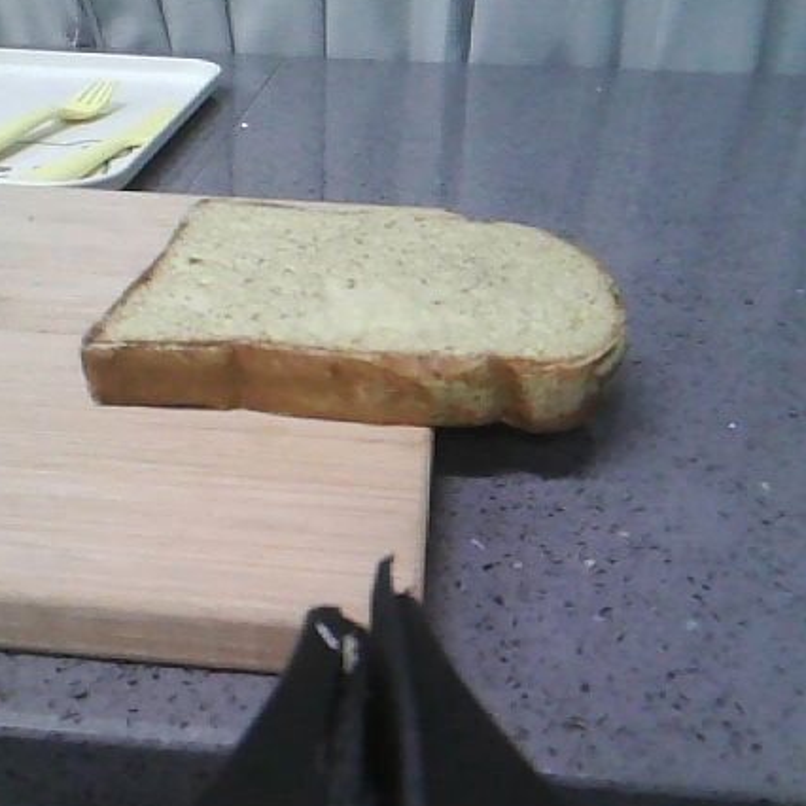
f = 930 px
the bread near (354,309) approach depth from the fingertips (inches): 6.3
